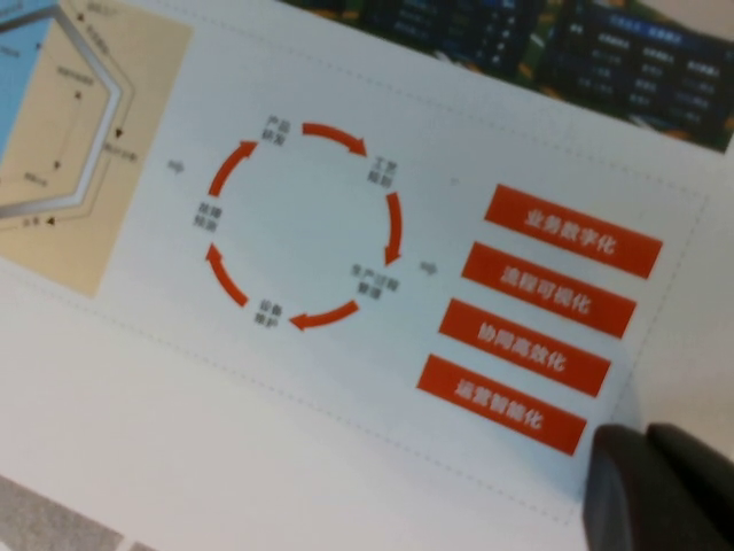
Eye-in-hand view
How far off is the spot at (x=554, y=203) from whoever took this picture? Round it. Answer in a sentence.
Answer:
The camera sees the spot at (x=554, y=203) at a depth of 13 centimetres.
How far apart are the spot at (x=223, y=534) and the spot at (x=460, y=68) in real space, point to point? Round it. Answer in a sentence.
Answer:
A string stretched from the spot at (x=223, y=534) to the spot at (x=460, y=68) would measure 11 centimetres.
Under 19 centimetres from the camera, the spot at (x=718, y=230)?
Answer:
yep
